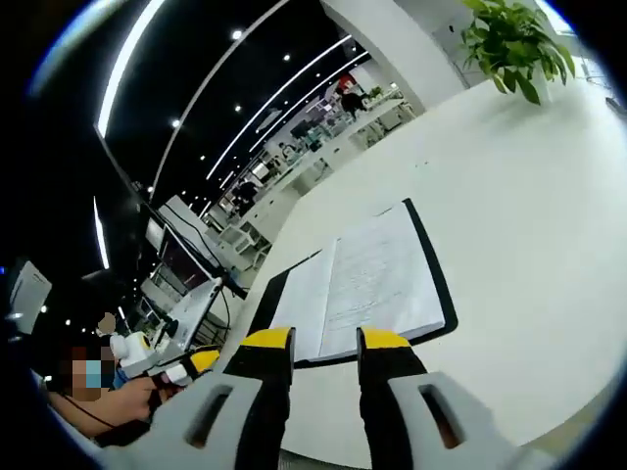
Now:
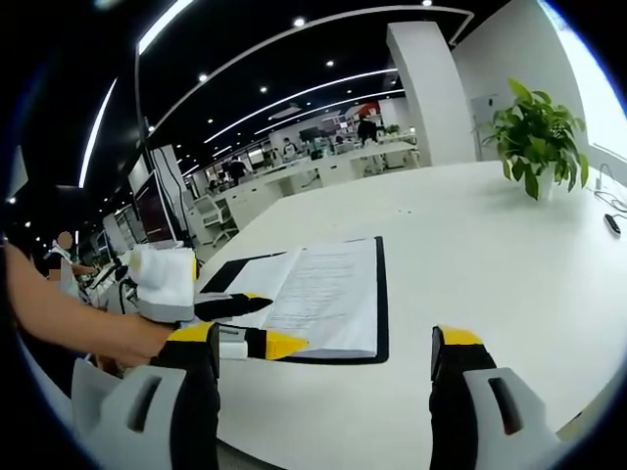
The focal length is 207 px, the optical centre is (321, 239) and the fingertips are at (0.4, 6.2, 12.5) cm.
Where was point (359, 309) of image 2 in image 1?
[413, 282]
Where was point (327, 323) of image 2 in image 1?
[387, 307]
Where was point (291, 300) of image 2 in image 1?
[343, 295]
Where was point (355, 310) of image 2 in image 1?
[409, 284]
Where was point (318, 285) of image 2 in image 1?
[365, 270]
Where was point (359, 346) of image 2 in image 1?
[425, 321]
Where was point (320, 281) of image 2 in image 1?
[365, 266]
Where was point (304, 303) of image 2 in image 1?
[356, 294]
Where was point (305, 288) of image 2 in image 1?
[352, 278]
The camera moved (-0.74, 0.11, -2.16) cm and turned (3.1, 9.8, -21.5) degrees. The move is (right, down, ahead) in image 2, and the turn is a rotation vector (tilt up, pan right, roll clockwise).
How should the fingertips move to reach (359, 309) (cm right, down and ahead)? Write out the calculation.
Same point in image 1: (413, 282)
Lens distortion: small
Corrected for the turn = (413, 282) rotated by (-3.1, -9.8, 21.5) degrees = (352, 315)
Parallax in x = 352 - 359 = -7 px, too small to triangulate
Estimated depth ≈ 28.9 cm
Right of the camera ≈ 5.5 cm
Down from the camera ≈ 10.4 cm
From the fingertips = (right, down, depth) - fingertips = (5.5, 10.4, 28.9) - (0.4, 6.2, 12.5) = (5.1, 4.2, 16.4) cm
If I closed now, would that point be between the fingertips? no
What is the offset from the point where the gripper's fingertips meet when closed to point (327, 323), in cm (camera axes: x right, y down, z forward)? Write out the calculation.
Same point in image 1: (387, 307)
Lens distortion: small
Corrected for the turn = (387, 307) rotated by (-3.1, -9.8, 21.5) degrees = (321, 330)
Parallax in y = 330 - 323 = 7 px, too small to triangulate
Estimated depth ≈ 28.3 cm
Right of the camera ≈ 0.9 cm
Down from the camera ≈ 12.2 cm
From the fingertips = (right, down, depth) - fingertips = (0.9, 12.2, 28.3) - (0.4, 6.2, 12.5) = (0.5, 6.0, 15.8) cm
If I closed now, would that point be between the fingertips? no
